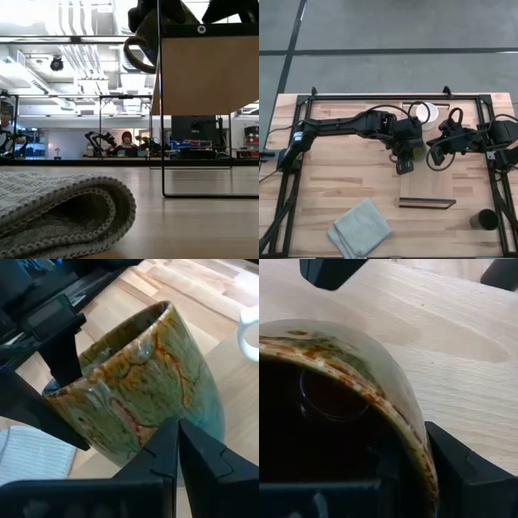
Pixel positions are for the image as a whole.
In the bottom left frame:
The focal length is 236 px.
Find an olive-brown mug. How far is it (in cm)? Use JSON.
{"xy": [139, 381], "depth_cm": 9.8}
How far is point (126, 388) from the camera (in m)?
0.098
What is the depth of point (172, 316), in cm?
10.3
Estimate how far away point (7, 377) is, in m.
0.107
